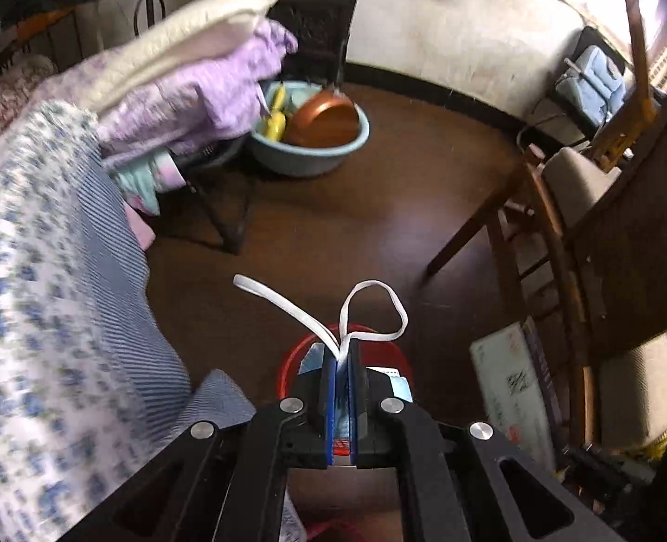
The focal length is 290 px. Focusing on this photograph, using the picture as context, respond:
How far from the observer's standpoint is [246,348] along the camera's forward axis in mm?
578

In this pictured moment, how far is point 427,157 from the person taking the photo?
99.0 cm

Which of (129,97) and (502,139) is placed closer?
(129,97)

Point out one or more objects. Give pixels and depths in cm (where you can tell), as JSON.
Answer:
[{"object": "teal basin", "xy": [310, 152], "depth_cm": 67.1}, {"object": "red trash bin", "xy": [291, 365]}, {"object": "copper pan", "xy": [326, 124], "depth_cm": 69.1}, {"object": "dark wooden floor", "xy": [342, 222], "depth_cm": 77.1}]

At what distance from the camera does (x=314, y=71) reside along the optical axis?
0.90 meters

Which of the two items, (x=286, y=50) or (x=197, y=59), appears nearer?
(x=197, y=59)

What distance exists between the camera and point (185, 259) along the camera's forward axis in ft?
2.12

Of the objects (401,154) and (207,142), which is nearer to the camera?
(207,142)

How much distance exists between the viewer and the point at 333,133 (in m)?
0.73

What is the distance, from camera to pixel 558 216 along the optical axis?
0.33 m

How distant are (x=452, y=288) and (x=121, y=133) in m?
0.82

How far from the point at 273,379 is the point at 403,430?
0.54 metres

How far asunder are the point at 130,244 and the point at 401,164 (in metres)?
0.86

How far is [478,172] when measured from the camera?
39.87 inches

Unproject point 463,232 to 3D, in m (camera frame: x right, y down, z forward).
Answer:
(0.291, -0.087, 0.591)

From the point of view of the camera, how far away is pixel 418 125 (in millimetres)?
1090

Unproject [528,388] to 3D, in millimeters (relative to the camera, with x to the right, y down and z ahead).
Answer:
(114, 69, 128)

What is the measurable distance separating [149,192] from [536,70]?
1.65 m
